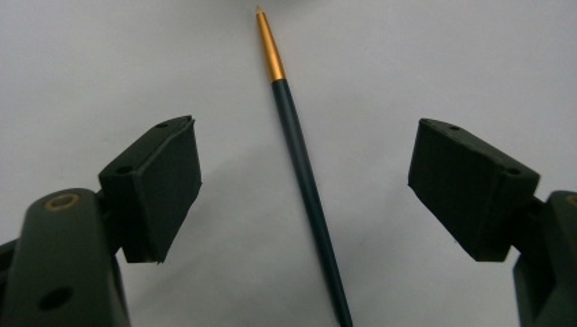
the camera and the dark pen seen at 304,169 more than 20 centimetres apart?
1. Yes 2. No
2

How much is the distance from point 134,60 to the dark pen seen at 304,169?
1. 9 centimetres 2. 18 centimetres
1

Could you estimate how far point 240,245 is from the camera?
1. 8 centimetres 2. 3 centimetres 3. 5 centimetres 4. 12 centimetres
4

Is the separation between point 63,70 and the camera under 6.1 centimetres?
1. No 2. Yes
1

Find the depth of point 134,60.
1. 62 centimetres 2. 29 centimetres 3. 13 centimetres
3

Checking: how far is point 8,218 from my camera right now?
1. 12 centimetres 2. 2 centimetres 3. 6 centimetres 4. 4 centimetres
1

